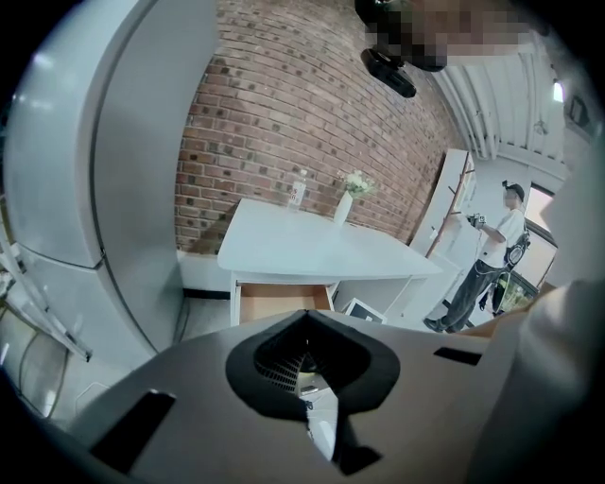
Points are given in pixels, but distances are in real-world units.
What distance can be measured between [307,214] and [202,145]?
2.181ft

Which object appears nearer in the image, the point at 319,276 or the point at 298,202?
the point at 319,276

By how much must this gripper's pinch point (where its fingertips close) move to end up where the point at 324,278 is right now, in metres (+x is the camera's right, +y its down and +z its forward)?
(0.046, 0.043, 0.254)

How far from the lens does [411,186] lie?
1110 millimetres

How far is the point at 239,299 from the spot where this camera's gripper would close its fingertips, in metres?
0.30

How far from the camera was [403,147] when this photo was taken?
883 millimetres

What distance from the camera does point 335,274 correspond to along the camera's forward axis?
34.3 cm

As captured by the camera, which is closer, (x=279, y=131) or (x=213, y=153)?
(x=213, y=153)

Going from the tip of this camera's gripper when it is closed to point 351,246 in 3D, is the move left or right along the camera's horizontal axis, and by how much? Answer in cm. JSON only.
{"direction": "right", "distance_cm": 18.4}

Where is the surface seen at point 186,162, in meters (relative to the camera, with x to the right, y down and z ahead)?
(-0.572, -0.389, 0.527)

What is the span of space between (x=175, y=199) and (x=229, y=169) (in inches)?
13.10

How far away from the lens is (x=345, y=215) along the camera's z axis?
811mm

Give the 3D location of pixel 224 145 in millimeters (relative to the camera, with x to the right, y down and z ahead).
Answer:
(-384, -468, 561)

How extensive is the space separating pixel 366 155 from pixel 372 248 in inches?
25.37

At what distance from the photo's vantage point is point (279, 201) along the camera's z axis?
2.625ft

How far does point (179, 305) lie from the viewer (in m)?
0.69

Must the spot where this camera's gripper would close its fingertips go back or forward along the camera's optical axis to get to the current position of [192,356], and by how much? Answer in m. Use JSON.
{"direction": "back", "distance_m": 0.066}

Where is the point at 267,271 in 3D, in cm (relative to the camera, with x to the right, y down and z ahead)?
(-7.1, 5.8, 26.8)

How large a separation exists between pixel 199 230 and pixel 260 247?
0.62 m

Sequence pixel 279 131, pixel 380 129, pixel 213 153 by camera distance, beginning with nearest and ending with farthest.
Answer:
pixel 213 153
pixel 279 131
pixel 380 129

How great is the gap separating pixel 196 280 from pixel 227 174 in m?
0.69

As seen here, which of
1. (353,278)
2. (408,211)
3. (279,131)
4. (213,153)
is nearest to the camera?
(353,278)

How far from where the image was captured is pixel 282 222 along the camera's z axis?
1.799 feet

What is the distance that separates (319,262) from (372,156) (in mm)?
916

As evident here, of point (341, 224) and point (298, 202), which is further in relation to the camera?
point (341, 224)

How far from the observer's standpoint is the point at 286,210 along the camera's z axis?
2.452 ft

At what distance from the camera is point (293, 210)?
73.4cm
